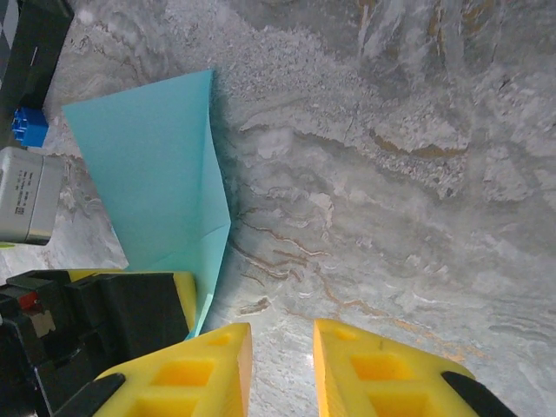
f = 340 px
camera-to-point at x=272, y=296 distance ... 19 centimeters
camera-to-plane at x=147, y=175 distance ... 21 centimeters
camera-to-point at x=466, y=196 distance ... 13 centimeters
